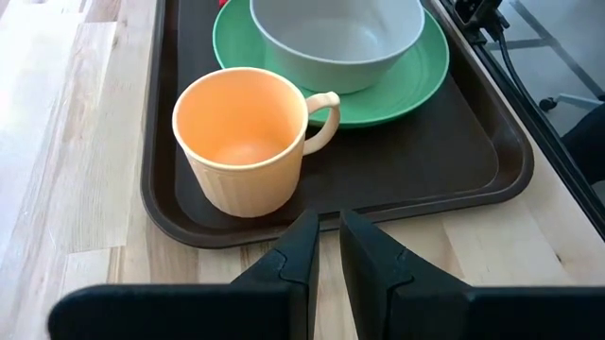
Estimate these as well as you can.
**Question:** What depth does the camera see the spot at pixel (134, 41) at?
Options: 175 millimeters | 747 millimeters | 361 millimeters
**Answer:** 361 millimeters

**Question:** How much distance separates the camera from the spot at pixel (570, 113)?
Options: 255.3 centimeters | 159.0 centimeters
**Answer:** 159.0 centimeters

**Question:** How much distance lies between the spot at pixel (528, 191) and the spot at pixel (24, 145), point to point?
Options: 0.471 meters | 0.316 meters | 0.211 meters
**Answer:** 0.471 meters

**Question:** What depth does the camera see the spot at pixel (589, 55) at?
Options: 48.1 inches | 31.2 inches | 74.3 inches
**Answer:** 74.3 inches

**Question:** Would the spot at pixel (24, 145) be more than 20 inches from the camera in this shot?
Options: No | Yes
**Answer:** No

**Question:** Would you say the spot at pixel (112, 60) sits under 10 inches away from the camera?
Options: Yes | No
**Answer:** No

